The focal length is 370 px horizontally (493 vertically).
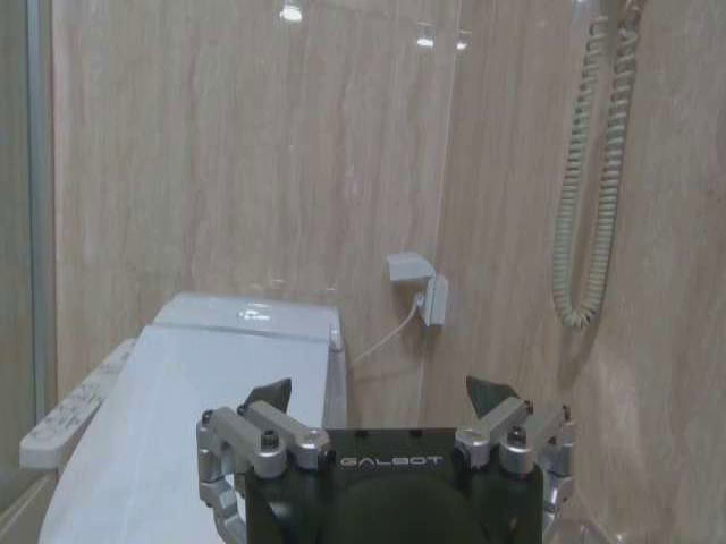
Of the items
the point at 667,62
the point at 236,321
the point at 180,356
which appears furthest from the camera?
the point at 236,321

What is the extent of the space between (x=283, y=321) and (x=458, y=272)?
1.395 ft

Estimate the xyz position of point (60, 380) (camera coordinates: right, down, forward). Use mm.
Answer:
(-871, 224, 1046)

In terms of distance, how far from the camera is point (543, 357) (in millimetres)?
527

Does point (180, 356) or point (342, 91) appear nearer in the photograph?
point (180, 356)

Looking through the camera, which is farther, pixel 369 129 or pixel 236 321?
pixel 369 129

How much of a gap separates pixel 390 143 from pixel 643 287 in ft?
2.519

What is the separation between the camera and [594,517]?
0.403 meters

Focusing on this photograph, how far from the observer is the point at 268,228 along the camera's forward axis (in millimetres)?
1052

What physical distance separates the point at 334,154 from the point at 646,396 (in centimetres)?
84.8

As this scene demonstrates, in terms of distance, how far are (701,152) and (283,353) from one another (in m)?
0.657

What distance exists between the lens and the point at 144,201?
3.350 feet

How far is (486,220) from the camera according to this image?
769 millimetres

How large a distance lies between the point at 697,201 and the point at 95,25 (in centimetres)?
129.7

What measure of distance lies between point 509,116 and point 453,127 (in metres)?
0.333

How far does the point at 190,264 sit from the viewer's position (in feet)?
3.436

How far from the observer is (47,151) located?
97.9 centimetres

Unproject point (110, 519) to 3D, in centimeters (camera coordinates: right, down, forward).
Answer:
(-33.5, 24.0, 48.0)

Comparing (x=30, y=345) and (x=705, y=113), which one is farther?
(x=30, y=345)

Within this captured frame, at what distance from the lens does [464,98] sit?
0.955 meters

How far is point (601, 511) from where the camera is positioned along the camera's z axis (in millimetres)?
395

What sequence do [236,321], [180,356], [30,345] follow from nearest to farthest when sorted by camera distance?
[180,356] < [236,321] < [30,345]

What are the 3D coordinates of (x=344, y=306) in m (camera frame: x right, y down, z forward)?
(-0.063, 0.066, 1.093)
